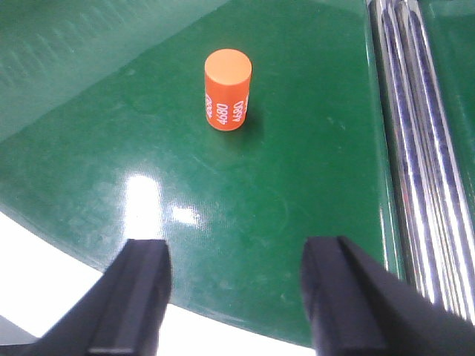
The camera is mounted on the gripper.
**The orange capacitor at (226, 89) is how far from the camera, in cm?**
34.3 cm

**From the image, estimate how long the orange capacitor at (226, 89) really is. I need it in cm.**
8.7 cm

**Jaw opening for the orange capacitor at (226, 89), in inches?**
1.7 in

